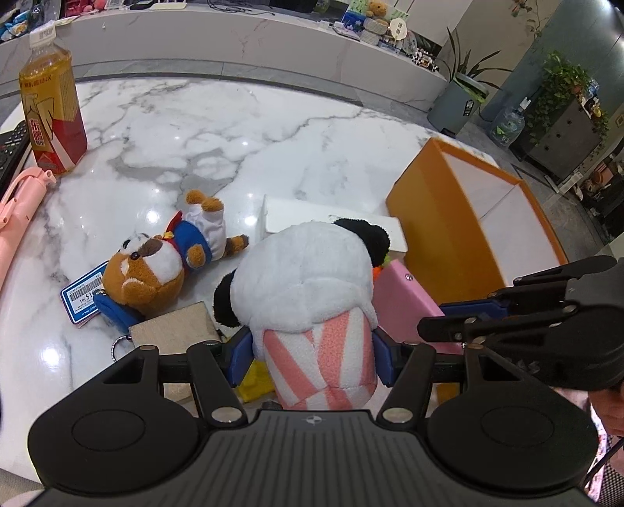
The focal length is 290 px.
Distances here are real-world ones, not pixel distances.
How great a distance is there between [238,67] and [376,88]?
0.844 m

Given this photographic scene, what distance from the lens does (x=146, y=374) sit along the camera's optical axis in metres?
0.071

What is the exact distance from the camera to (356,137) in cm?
44.5

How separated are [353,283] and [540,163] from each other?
3337mm

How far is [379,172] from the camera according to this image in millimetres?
412

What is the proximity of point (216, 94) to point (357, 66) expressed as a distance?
4.587 ft

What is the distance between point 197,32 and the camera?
105.5 cm

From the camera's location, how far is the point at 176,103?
1.163 ft

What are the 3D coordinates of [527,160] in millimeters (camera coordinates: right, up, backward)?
(2196, 1020, -2245)

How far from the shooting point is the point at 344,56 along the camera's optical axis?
135.0 centimetres

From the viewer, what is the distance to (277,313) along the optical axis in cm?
11.8

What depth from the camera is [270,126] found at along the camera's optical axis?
387 mm

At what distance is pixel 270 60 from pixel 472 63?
139.2 centimetres

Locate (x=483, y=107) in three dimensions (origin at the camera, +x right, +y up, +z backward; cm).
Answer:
(152.6, 137.4, -201.8)

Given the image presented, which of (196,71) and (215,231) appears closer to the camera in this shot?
(215,231)

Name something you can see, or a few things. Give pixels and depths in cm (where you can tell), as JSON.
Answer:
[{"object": "white plush toy", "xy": [308, 281], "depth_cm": 12.4}, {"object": "marble table", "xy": [218, 128], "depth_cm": 35.0}, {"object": "wooden block", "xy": [175, 330], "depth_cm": 17.0}, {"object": "brown dog toy", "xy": [164, 268], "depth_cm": 18.1}, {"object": "tea bottle", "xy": [52, 106]}]

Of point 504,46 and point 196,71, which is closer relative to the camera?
point 196,71

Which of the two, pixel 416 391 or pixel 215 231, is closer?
pixel 416 391
